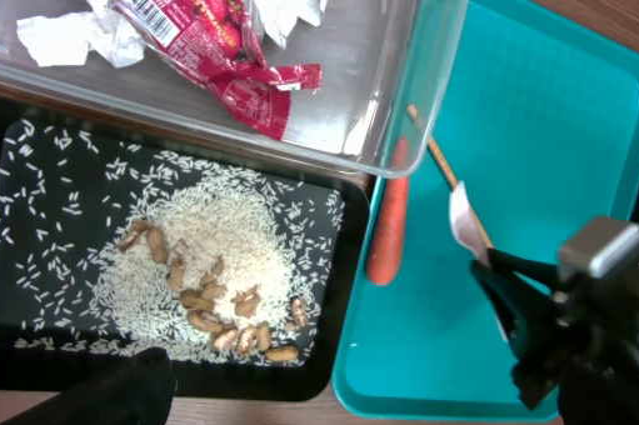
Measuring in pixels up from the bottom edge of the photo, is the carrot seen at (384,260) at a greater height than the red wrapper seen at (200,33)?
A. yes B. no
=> B
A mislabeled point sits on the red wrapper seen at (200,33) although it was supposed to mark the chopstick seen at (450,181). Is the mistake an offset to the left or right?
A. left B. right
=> A
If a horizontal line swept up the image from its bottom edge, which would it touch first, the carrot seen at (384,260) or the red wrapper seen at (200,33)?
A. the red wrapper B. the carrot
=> B
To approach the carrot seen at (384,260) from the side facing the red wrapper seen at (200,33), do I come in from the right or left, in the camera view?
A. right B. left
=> B
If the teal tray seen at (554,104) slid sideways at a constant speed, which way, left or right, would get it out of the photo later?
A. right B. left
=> B
